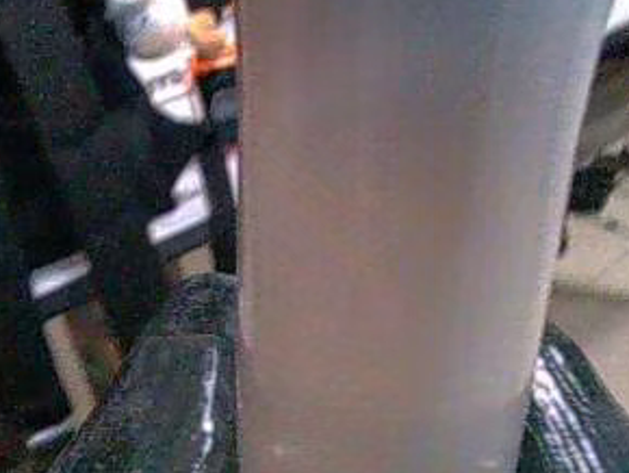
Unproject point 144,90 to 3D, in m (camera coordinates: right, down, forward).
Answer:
(-0.127, -0.109, 0.655)

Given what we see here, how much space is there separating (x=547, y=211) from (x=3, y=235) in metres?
0.487

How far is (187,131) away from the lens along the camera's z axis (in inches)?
26.44

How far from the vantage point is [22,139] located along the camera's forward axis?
534mm

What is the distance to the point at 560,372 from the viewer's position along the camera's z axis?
7.1cm

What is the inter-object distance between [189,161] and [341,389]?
2.089 feet

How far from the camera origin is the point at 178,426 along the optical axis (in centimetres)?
6.3

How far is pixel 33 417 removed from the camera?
1.753 ft

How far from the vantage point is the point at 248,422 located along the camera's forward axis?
0.064 m

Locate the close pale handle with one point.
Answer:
[402,146]

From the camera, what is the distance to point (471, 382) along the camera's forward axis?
5.8 cm

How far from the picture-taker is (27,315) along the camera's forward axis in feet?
1.700

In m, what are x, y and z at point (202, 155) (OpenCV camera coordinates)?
(-0.085, -0.061, 0.671)
